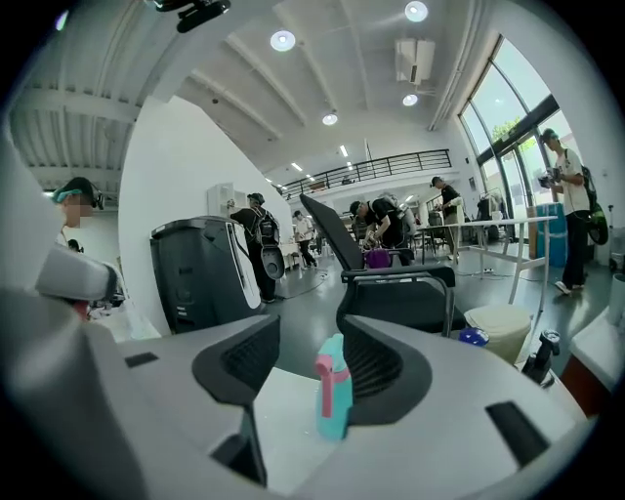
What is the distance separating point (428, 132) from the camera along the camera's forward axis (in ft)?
12.273

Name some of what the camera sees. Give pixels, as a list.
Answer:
- bottle (334, 390)

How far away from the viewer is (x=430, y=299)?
1.754ft

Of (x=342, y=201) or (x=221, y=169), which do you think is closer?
(x=221, y=169)

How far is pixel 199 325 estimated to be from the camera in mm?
762

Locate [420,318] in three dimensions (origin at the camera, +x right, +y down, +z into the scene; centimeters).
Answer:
(38.2, 25.4, 42.6)

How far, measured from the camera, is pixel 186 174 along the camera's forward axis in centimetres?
171.2

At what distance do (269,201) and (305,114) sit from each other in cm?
407.1

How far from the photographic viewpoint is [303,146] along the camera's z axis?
5471mm

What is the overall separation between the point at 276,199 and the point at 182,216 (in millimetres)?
2586

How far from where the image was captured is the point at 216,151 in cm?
226.8

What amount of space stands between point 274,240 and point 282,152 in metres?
5.683

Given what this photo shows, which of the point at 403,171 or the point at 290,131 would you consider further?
the point at 290,131

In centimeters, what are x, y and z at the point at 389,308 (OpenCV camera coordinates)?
(32.0, 25.5, 55.3)

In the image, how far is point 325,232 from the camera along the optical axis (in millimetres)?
527

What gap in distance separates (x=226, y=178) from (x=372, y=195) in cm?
475.5

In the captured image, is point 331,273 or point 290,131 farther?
point 290,131

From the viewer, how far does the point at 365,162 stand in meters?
4.942
